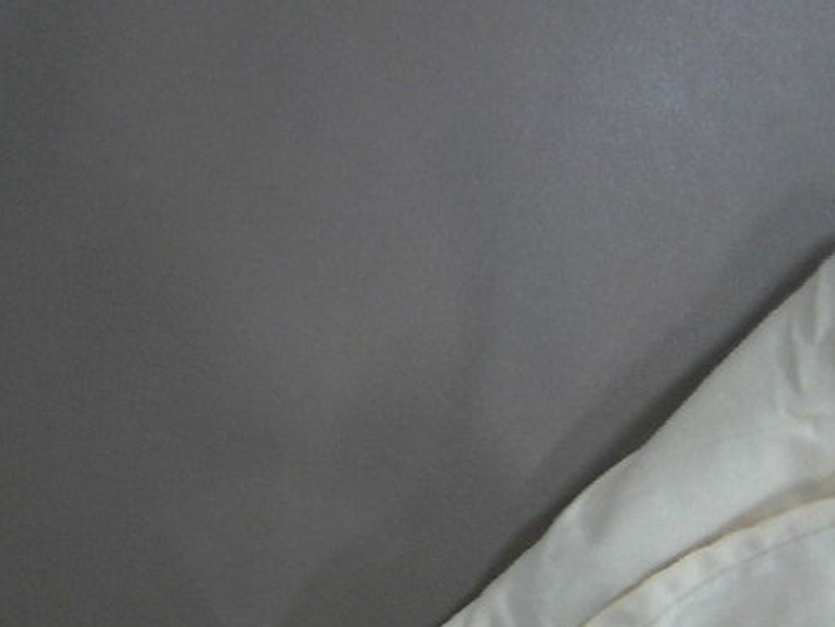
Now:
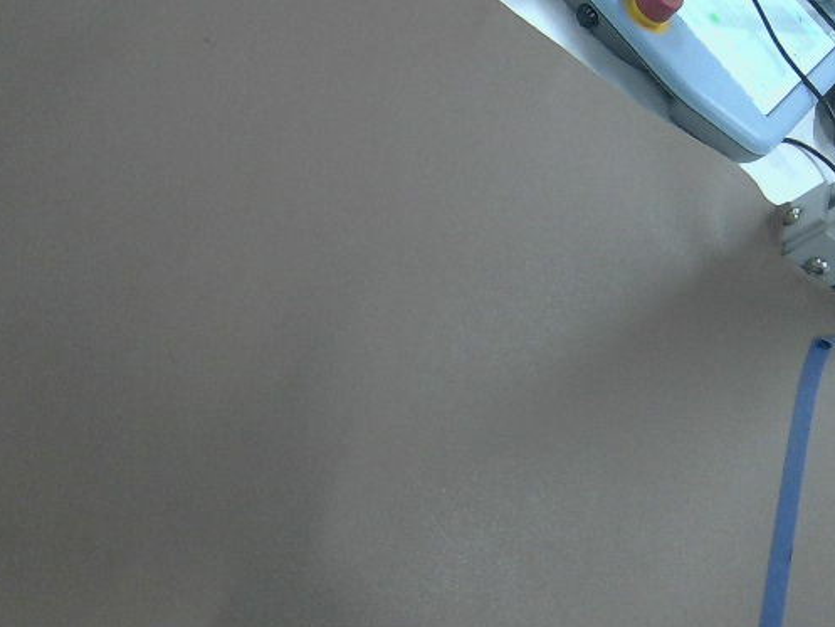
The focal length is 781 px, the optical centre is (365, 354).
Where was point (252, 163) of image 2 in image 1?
out of view
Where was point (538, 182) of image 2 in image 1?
out of view
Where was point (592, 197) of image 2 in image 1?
out of view
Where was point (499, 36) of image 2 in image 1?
out of view
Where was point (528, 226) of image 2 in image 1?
out of view
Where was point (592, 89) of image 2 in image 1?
out of view
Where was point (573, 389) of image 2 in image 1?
out of view
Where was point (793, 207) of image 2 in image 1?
out of view
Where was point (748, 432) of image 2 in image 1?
out of view
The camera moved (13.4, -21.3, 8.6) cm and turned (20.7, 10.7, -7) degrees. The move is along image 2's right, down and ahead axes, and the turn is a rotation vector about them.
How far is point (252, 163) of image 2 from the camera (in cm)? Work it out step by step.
Match in image 1: out of view, so can't triangulate
Depth by eye ~ 26.2 cm
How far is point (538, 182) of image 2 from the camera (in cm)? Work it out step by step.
Match in image 1: out of view, so can't triangulate
Depth by eye ~ 31.3 cm
